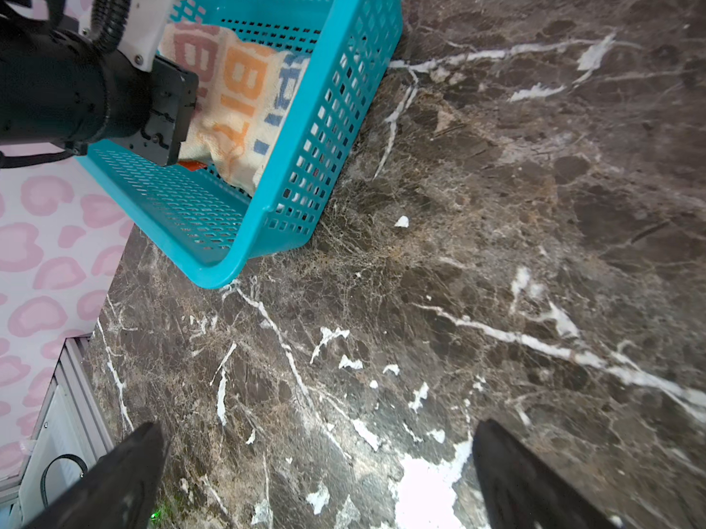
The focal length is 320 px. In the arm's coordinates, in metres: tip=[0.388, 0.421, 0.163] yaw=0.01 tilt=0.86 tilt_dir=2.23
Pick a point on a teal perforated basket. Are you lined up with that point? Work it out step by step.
Teal perforated basket: pixel (214, 234)
Spot straight below the gripper: (442, 370)
Gap right in the picture ≈ -0.150 m
Gap up in the picture ≈ 0.095 m
Picture right, in the arm's axes = (cos(yaw), sin(yaw)) = (cos(0.01), sin(0.01)) = (1.000, 0.010)
Picture up, in the arm's axes = (-sin(yaw), cos(yaw)) = (-0.010, 1.000)
Move = gap right × picture right + gap up × picture up = -0.150 × (1.000, 0.010) + 0.095 × (-0.010, 1.000) = (-0.151, 0.093) m
Target = tip + move = (0.388, 0.421) + (-0.151, 0.093) = (0.237, 0.514) m
Distance to move = √((-0.151)² + 0.093²) = 0.177 m
Lined up (within 0.02 m)? 0.177 ≥ 0.02, so no
